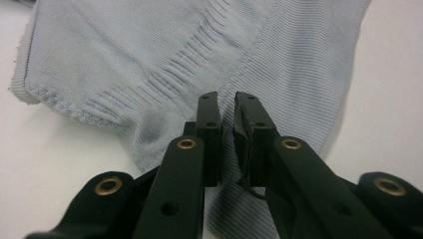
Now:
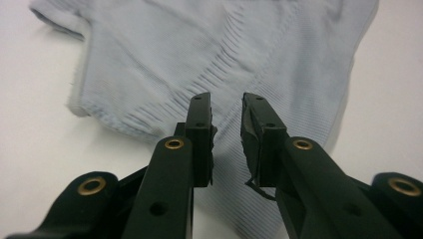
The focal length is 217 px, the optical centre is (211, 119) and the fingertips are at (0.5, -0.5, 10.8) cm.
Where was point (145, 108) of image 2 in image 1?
[112, 92]
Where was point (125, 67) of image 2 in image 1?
[85, 40]
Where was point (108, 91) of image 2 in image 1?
[62, 70]
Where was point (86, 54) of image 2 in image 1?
[33, 23]
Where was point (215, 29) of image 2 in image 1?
out of view
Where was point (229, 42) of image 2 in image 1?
[214, 11]
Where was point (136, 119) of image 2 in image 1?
[99, 107]
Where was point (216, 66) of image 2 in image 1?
[199, 40]
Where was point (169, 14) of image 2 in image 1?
out of view
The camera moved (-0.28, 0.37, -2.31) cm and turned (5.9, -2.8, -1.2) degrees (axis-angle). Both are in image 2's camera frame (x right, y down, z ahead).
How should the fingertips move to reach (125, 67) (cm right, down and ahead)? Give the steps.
Same point in image 1: (85, 40)
Lens distortion: small
With the camera's turn undone = (85, 40) rotated by (-5.9, 2.8, 1.2) degrees = (104, 64)
Parallax in x = 104 - 125 = -21 px
Pixels from centre = 104 - 211 = -107 px
Depth = (focal length * move right - pixels from centre * move ahead) / parallax = (217 * (-0.28) - (-107) * (-2.31)) / (-21) = (-60.76 - 247.17) / (-21) = -307.93 / (-21) = 14.7 cm
Right of the camera = (x - centre x) * depth / focal length = (125 - 211) * 14.7 / 217 = -5.8 cm
Down from the camera = (y - centre y) * depth / focal length = (67 - 119) * 14.7 / 217 = -3.5 cm
Offset = (right, down, depth) - fingertips = (-5.8, -3.5, 14.7) - (0.5, -0.5, 10.8) = (-6.3, -3.0, 3.9) cm
If I closed now, would that point be between the fingertips? no
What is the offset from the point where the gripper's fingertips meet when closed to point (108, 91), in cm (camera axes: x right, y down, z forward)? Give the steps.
Same point in image 1: (62, 70)
Lens distortion: small
With the camera's turn undone = (62, 70) rotated by (-5.9, 2.8, 1.2) degrees = (80, 91)
Parallax in x = 80 - 108 = -28 px
Pixels from centre = 80 - 211 = -131 px
Depth = (focal length * move right - pixels from centre * move ahead) / parallax = (217 * (-0.28) - (-131) * (-2.31)) / (-28) = (-60.76 - 302.61) / (-28) = -363.37 / (-28) = 13.0 cm
Right of the camera = (x - centre x) * depth / focal length = (108 - 211) * 13.0 / 217 = -6.2 cm
Down from the camera = (y - centre y) * depth / focal length = (91 - 119) * 13.0 / 217 = -1.7 cm
Offset = (right, down, depth) - fingertips = (-6.2, -1.7, 13.0) - (0.5, -0.5, 10.8) = (-6.7, -1.2, 2.2) cm
If I closed now, would that point be between the fingertips? no
